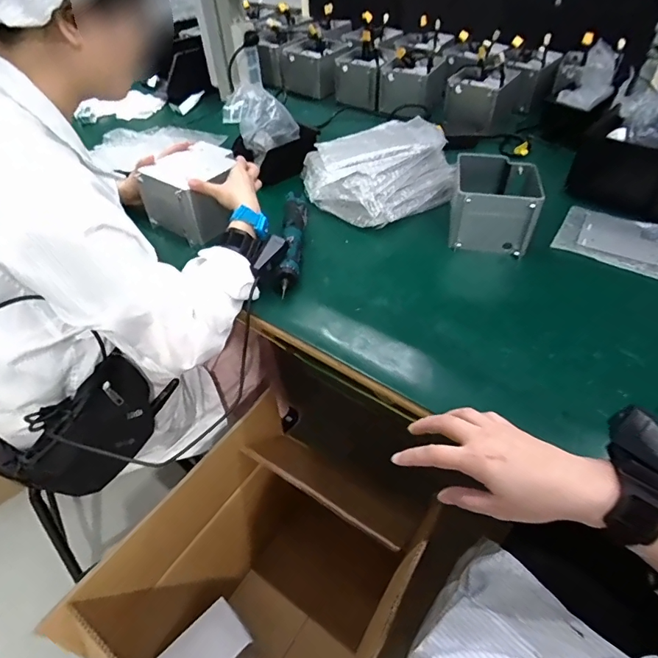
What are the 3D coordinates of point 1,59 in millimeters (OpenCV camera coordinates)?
(-375, -308, 504)

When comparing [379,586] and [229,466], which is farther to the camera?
[379,586]

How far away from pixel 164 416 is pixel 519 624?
603mm

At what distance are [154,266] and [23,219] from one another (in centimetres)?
14.3

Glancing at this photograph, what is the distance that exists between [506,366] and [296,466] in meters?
0.535

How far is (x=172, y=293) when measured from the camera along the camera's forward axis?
22.42 inches

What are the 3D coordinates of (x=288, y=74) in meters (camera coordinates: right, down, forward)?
(-0.116, -0.723, 1.251)

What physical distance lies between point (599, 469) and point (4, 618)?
3.984 feet

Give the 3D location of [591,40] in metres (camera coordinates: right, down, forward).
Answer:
(0.707, -0.776, 1.185)

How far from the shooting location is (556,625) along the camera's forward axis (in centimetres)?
44.2

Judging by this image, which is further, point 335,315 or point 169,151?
point 169,151

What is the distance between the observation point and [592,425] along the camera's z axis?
1.642 feet

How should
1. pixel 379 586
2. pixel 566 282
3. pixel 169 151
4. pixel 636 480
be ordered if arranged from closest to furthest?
pixel 636 480, pixel 566 282, pixel 169 151, pixel 379 586

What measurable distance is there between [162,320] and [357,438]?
0.794m

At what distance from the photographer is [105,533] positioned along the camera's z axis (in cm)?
111.2

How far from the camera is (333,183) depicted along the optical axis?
78.5 centimetres

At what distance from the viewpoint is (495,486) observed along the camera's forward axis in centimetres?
36.6

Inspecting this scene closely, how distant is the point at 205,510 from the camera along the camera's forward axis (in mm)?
805

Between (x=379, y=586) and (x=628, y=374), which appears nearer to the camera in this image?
(x=628, y=374)

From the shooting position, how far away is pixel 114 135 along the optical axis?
1.045 meters

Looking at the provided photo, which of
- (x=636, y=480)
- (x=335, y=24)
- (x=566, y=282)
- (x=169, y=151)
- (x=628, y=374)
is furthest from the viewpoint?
(x=335, y=24)

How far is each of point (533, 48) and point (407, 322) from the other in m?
1.029

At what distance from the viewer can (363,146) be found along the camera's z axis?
0.832 m
